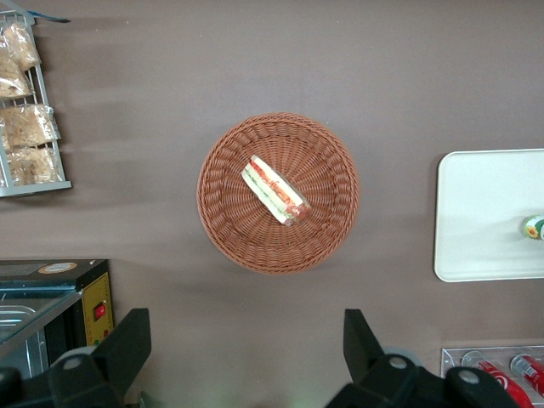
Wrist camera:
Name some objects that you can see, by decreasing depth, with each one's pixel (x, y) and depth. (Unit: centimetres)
white tray: [501, 357], 67.8 cm
white tray: [484, 199], 63.0 cm
brown wicker basket: [304, 150], 59.5 cm
packaged bread: [39, 165], 56.1 cm
packaged bread: [26, 124], 54.2 cm
wrapped sandwich: [289, 206], 53.7 cm
packaged bread: [16, 39], 52.1 cm
black yellow toaster oven: [49, 308], 48.6 cm
gray wire rack: [4, 167], 46.0 cm

